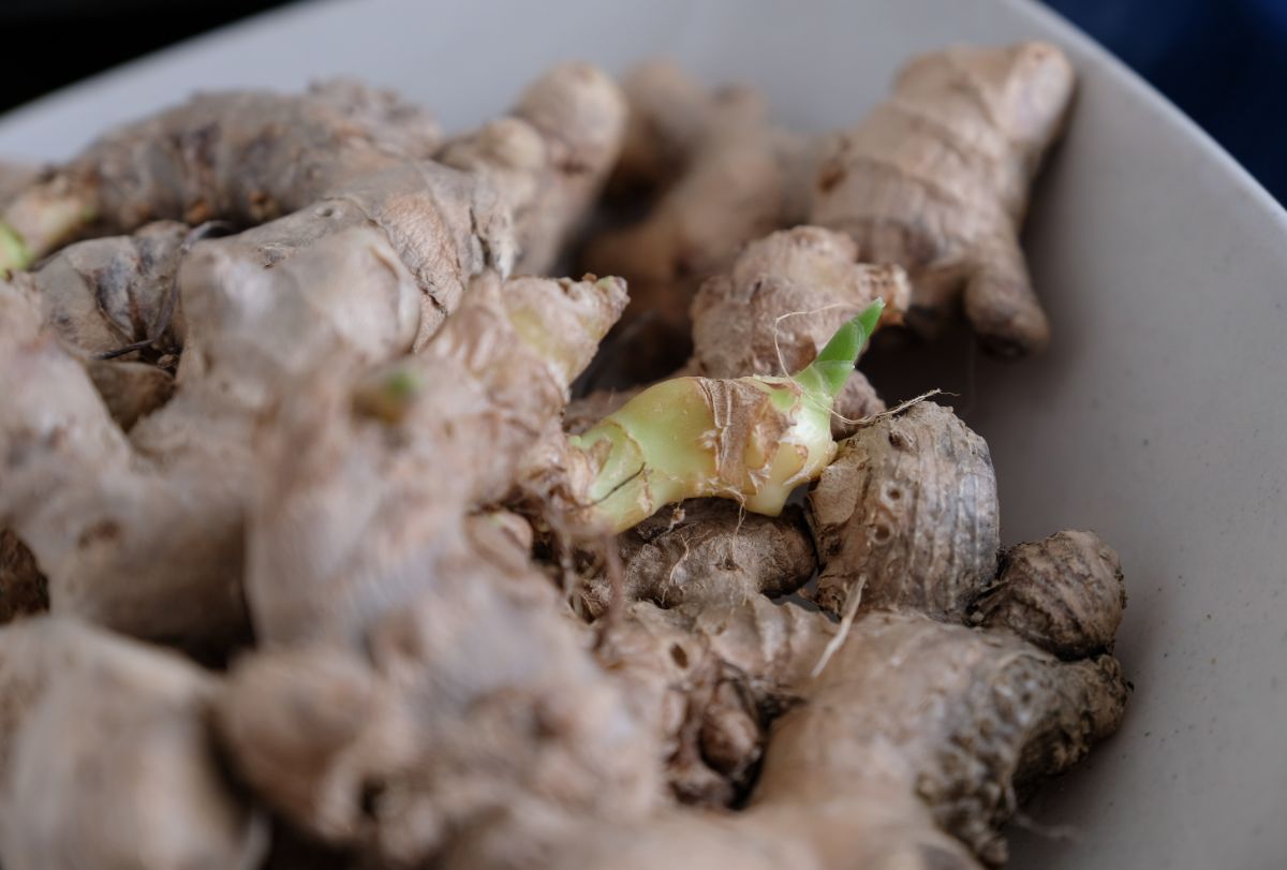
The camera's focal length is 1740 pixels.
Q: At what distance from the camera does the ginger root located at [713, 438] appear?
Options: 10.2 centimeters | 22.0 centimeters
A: 22.0 centimeters
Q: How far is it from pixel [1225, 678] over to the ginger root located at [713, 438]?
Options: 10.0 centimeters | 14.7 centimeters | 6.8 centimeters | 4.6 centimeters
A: 6.8 centimeters
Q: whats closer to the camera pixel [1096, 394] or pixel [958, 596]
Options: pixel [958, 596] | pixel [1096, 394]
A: pixel [958, 596]
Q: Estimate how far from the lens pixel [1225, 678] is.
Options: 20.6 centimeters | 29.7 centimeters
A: 20.6 centimeters
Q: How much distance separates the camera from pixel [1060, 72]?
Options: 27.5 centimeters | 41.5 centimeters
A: 27.5 centimeters
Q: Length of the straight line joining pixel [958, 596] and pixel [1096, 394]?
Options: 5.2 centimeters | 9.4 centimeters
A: 5.2 centimeters
